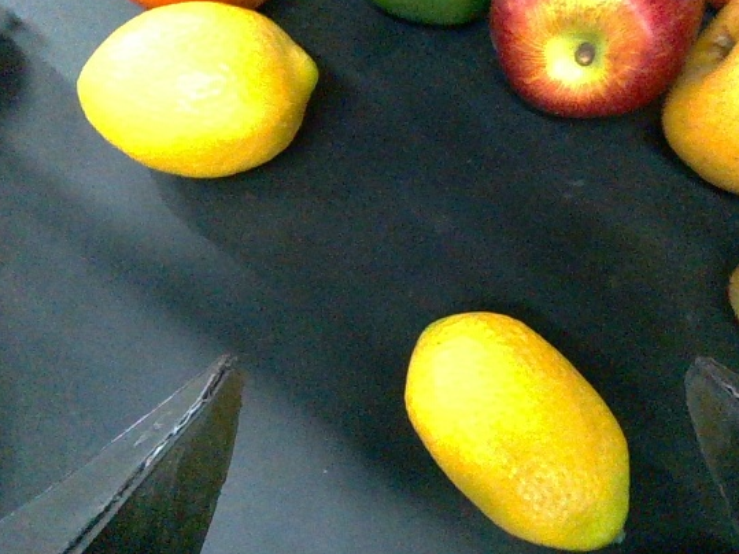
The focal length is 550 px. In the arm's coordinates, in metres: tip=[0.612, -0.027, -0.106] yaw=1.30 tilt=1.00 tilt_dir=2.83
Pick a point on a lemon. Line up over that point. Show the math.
Lemon: pixel (518, 427)
Going straight down, the gripper lands at: (421, 437)
Error right in the picture ≈ 0.027 m
Error up in the picture ≈ 0.001 m
Picture right, in the arm's axes = (cos(yaw), sin(yaw)) = (cos(1.30), sin(1.30)) = (0.267, 0.964)
Picture up, in the arm's axes = (-sin(yaw), cos(yaw)) = (-0.964, 0.267)
Move = error right × picture right + error up × picture up = 0.027 × (0.267, 0.964) + 0.001 × (-0.964, 0.267) = (0.006, 0.026) m
Target = tip + move = (0.612, -0.027) + (0.006, 0.026) = (0.618, -0.001) m
Distance to move = √(0.006² + 0.026²) = 0.027 m
Lined up before the move (within 0.02 m)? 0.027 ≥ 0.02, so no
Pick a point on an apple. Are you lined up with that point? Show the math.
Apple: pixel (594, 13)
Going straight down, the gripper lands at: (421, 437)
Error right in the picture ≈ 0.057 m
Error up in the picture ≈ 0.139 m
Picture right, in the arm's axes = (cos(yaw), sin(yaw)) = (cos(1.30), sin(1.30)) = (0.267, 0.964)
Picture up, in the arm's axes = (-sin(yaw), cos(yaw)) = (-0.964, 0.267)
Move = error right × picture right + error up × picture up = 0.057 × (0.267, 0.964) + 0.139 × (-0.964, 0.267) = (-0.119, 0.092) m
Target = tip + move = (0.612, -0.027) + (-0.119, 0.092) = (0.493, 0.065) m
Distance to move = √((-0.119)² + 0.092²) = 0.150 m
Lined up (within 0.02 m)? 0.150 ≥ 0.02, so no
